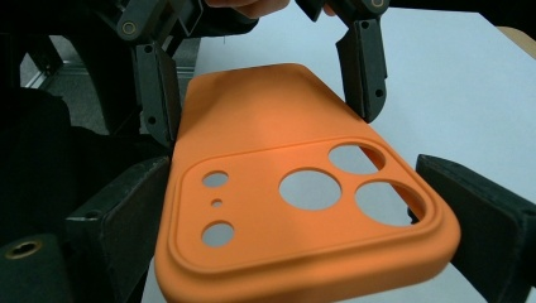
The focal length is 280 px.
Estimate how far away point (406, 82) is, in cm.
34.9
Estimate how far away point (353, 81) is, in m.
0.10
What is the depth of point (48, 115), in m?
0.28
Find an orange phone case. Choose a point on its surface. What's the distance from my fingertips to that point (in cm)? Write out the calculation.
Where the fingertips would meet: at (289, 167), depth: about 11.2 cm
Orange phone case: at (267, 121), depth: about 10.0 cm
Ahead = object depth - fingertip depth = 10.0 - 11.2 = -1.2 cm
Right of the fingertips: about -0.9 cm
Down from the fingertips: about -1.7 cm
Distance = sqrt(ahead^2 + right^2 + down^2) = sqrt((-1.2)^2 + (-0.9)^2 + (-1.7)^2) = 2.3 cm
